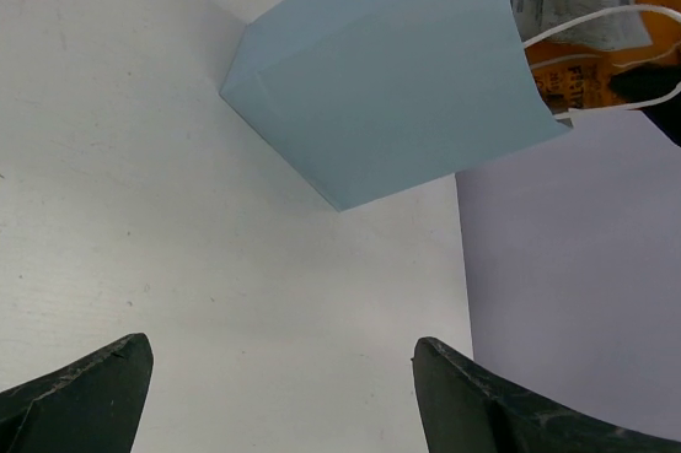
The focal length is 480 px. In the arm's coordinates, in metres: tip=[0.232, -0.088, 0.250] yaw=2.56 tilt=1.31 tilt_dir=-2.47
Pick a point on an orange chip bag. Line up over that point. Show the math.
Orange chip bag: at (574, 63)
Where the gripper would land: (0, 386)
Error right in the picture ≈ 0.283 m
Error up in the picture ≈ 0.264 m
Picture right, in the arm's axes = (cos(yaw), sin(yaw)) = (cos(2.56), sin(2.56)) = (-0.836, 0.549)
Picture up, in the arm's axes = (-sin(yaw), cos(yaw)) = (-0.549, -0.836)
Move = error right · picture right + error up · picture up = 0.283 · (-0.836, 0.549) + 0.264 · (-0.549, -0.836) = (-0.382, -0.065) m
Target = tip + move = (0.232, -0.088) + (-0.382, -0.065) = (-0.150, -0.153) m
Length of the move = √((-0.382)² + (-0.065)²) = 0.387 m
Already lined up (within 0.02 m)? 0.387 ≥ 0.02, so no
